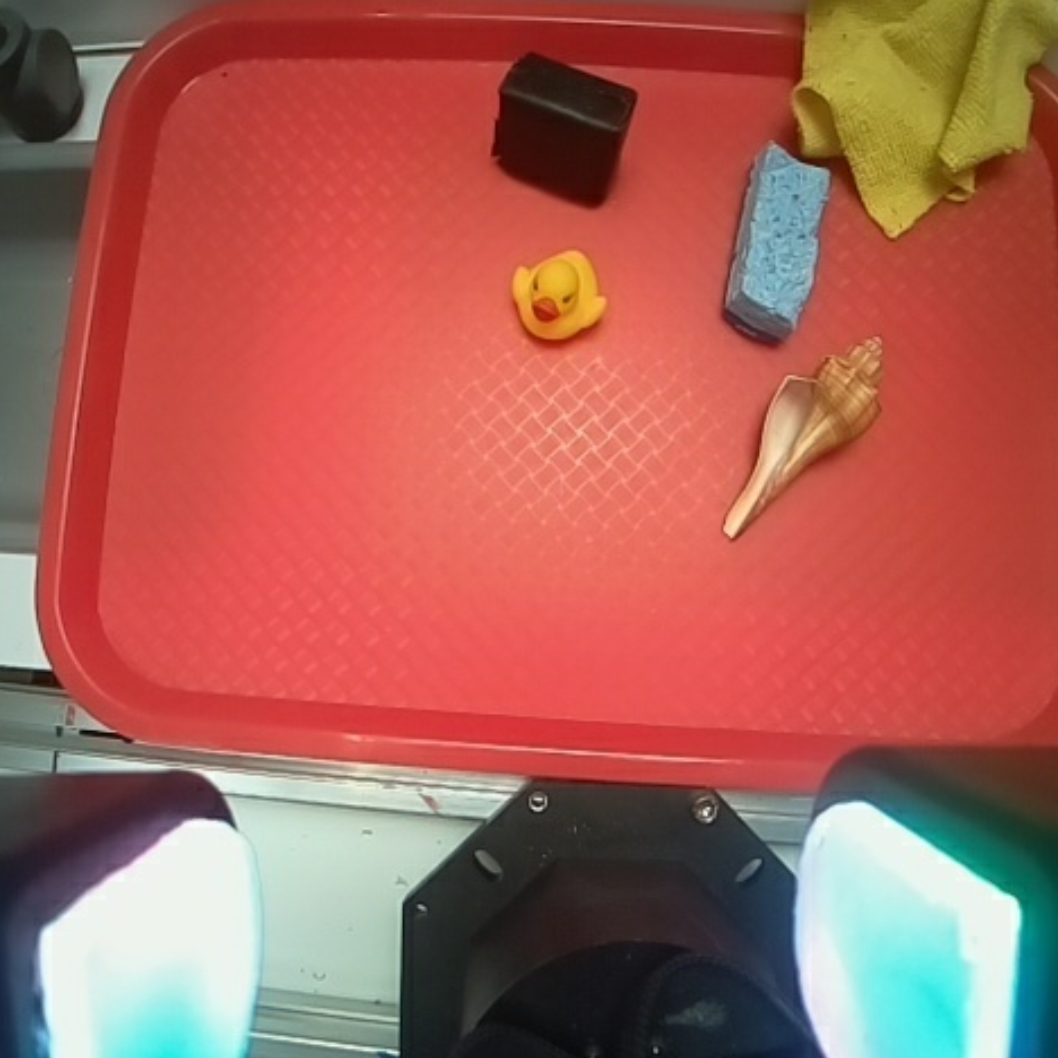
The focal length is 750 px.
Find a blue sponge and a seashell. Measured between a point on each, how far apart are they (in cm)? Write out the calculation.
Blue sponge: at (776, 238), depth ≈ 27.3 cm
Seashell: at (814, 430), depth ≈ 26.8 cm
Gap across the image ≈ 7.4 cm
Depth gap = 27.3 − 26.8 = 0.5 cm
Straight-line distance = √(gap across the image² + depth gap²) = √(7.4² + 0.5²) = 7.4 cm
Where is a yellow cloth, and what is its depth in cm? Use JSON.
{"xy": [923, 89], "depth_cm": 26.9}
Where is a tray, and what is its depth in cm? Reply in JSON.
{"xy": [385, 516], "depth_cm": 29.1}
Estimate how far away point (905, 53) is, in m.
0.267
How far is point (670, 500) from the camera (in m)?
0.284
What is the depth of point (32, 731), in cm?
30.5
